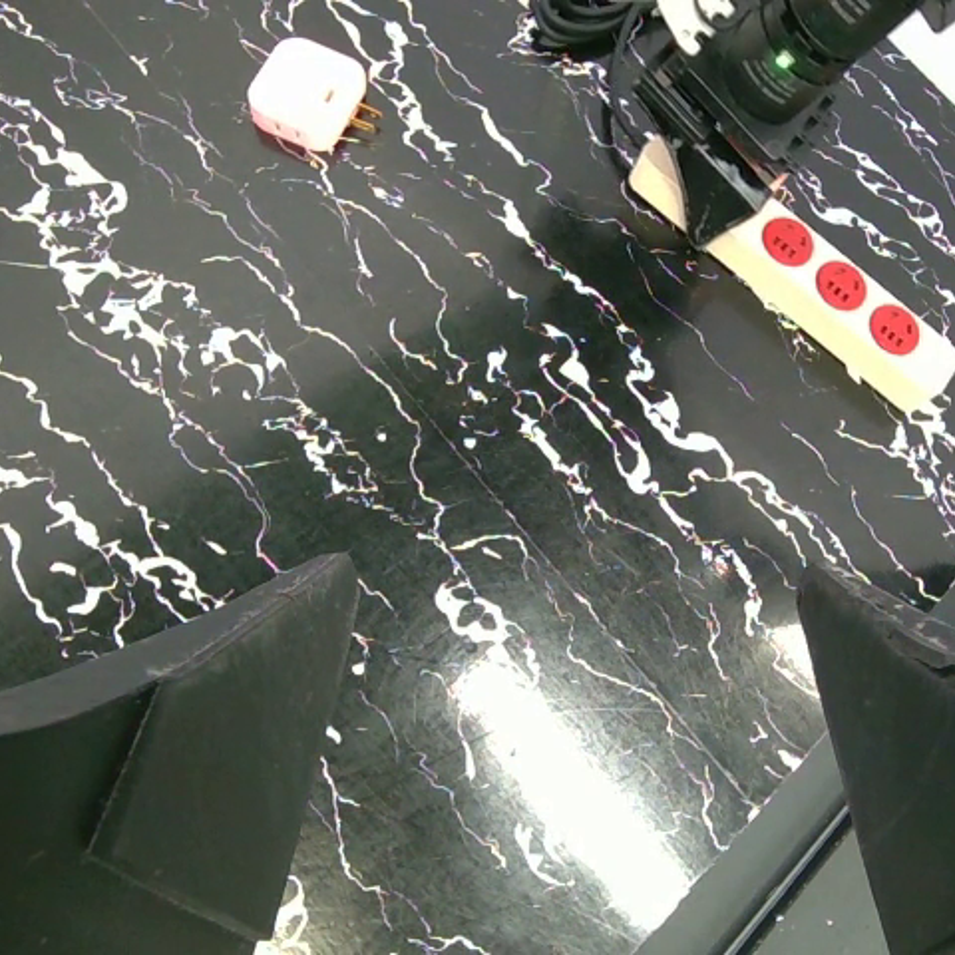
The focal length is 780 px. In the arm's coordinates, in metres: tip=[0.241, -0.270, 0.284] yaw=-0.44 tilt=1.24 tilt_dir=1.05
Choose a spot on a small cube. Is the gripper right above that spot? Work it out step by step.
Small cube: at (309, 88)
Going straight down, the gripper lands at: (456, 705)
Error right in the picture: about -0.119 m
Error up in the picture: about 0.355 m
Picture right, in the arm's axes = (cos(yaw), sin(yaw)) = (cos(-0.44), sin(-0.44)) = (0.905, -0.426)
Picture up, in the arm's axes = (-sin(yaw), cos(yaw)) = (0.426, 0.905)
Move = error right * picture right + error up * picture up = -0.119 * (0.905, -0.426) + 0.355 * (0.426, 0.905) = (0.044, 0.372) m
New position = tip + move = (0.241, -0.270) + (0.044, 0.372) = (0.285, 0.102) m
Length of the move = sqrt(0.044^2 + 0.372^2) = 0.375 m
Lined up (within 0.02 m)? 0.375 >= 0.02, so no
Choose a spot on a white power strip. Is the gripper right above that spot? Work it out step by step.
White power strip: at (794, 269)
Going straight down, the gripper lands at: (456, 705)
Error right in the picture: about 0.191 m
Error up in the picture: about 0.272 m
Picture right, in the arm's axes = (cos(yaw), sin(yaw)) = (cos(-0.44), sin(-0.44)) = (0.905, -0.426)
Picture up, in the arm's axes = (-sin(yaw), cos(yaw)) = (0.426, 0.905)
Move = error right * picture right + error up * picture up = 0.191 * (0.905, -0.426) + 0.272 * (0.426, 0.905) = (0.289, 0.165) m
New position = tip + move = (0.241, -0.270) + (0.289, 0.165) = (0.530, -0.105) m
Length of the move = sqrt(0.289^2 + 0.165^2) = 0.333 m
Lined up (within 0.02 m)? 0.333 >= 0.02, so no
